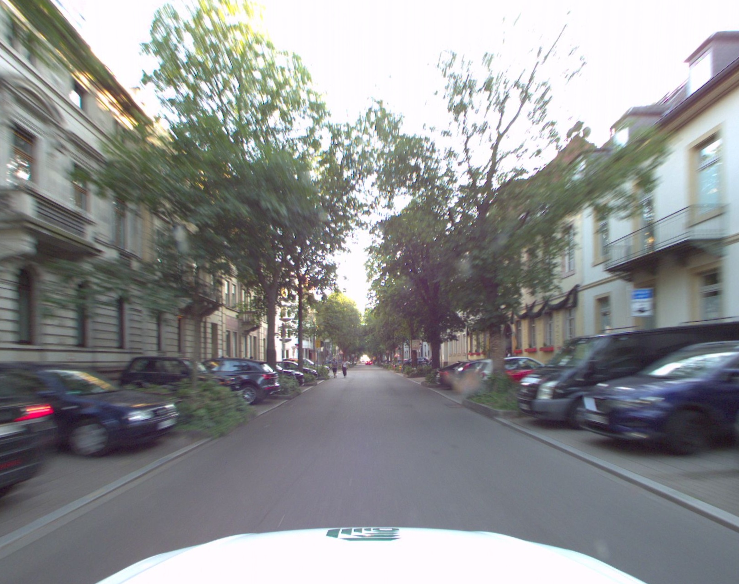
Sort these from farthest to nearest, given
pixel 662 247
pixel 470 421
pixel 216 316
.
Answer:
pixel 216 316 > pixel 662 247 > pixel 470 421

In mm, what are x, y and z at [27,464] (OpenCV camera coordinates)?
(-3629, 1797, 4402)

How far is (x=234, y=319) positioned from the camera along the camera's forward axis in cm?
2848

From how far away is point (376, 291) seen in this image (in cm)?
3579

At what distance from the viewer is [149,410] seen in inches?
286

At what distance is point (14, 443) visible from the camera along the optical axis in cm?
428

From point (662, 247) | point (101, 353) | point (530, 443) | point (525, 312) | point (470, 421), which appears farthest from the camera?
point (525, 312)

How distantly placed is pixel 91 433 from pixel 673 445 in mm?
8741

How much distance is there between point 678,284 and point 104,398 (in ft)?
53.1

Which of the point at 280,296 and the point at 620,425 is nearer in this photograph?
the point at 620,425

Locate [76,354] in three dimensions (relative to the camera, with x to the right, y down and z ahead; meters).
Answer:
(-10.11, 2.16, 14.91)

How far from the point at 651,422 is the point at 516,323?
24.2 m

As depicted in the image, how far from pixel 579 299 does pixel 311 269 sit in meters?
14.0

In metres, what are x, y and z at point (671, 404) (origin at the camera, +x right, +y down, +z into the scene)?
(4.38, 1.63, 6.43)

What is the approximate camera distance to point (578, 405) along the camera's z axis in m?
7.63

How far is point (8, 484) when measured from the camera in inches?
162

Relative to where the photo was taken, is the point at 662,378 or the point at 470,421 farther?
the point at 470,421

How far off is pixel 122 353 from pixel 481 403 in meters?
14.2

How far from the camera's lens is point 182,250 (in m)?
8.58

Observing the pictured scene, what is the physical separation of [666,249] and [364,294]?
27989mm

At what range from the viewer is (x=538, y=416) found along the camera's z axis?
9211 mm

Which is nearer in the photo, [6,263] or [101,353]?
[6,263]

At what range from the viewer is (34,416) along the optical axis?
462 cm
